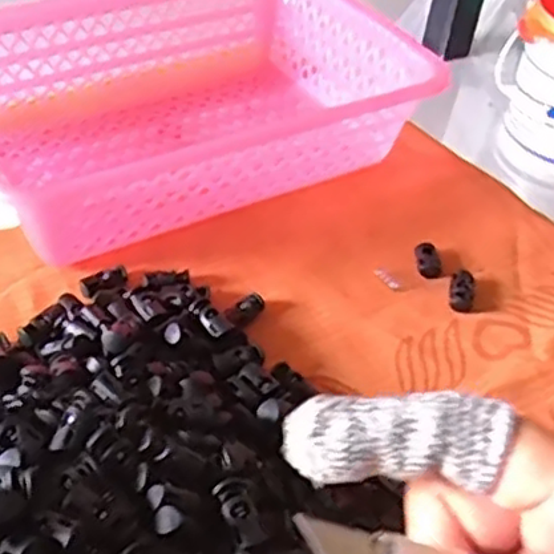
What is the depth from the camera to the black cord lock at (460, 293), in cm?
46.2
